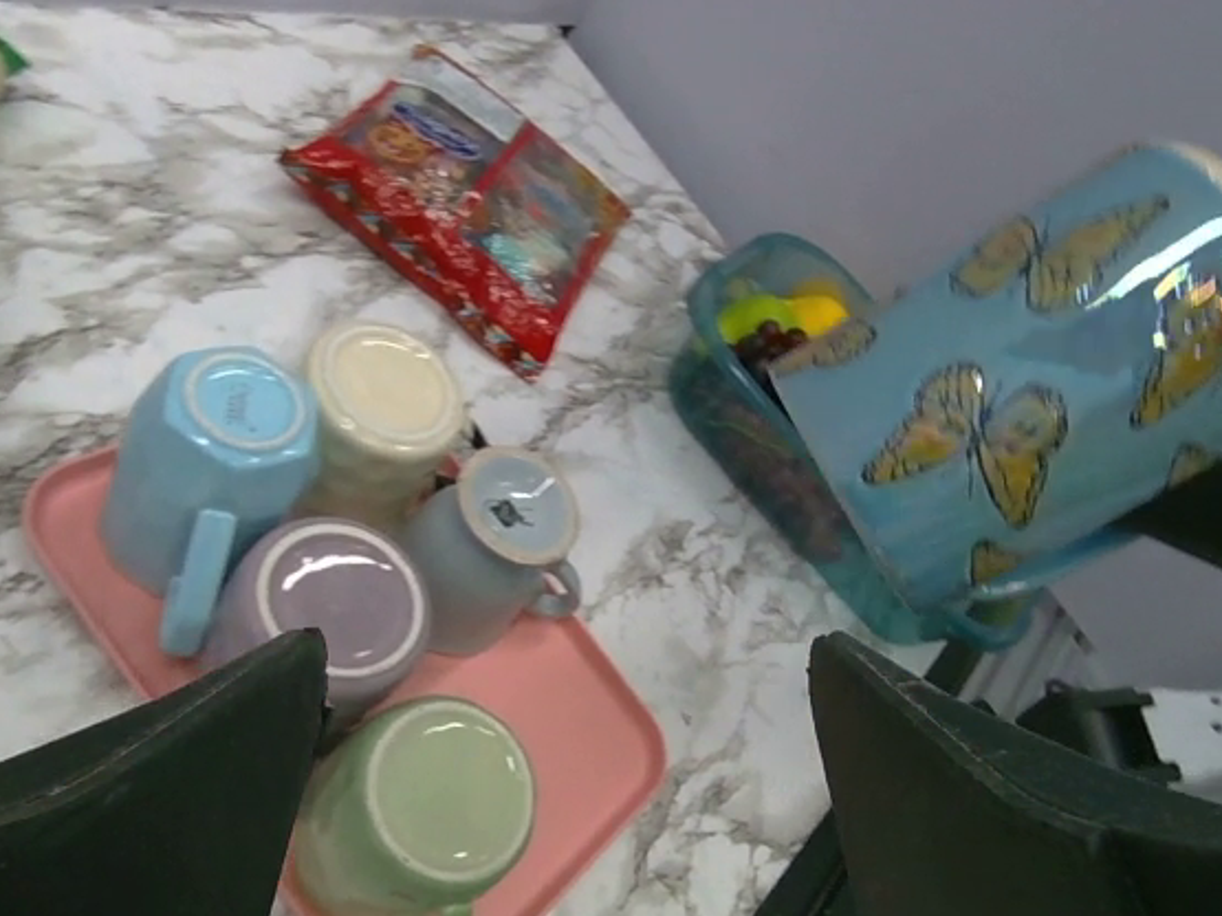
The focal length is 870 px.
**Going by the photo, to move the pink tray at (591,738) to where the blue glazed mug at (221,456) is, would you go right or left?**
left

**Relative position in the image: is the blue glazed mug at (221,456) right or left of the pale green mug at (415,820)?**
left

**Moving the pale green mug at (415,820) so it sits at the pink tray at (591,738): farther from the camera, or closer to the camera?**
farther

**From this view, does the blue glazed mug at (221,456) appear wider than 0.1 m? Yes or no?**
no

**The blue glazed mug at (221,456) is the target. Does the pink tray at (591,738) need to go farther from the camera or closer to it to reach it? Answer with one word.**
closer

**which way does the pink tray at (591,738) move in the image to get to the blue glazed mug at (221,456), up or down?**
up

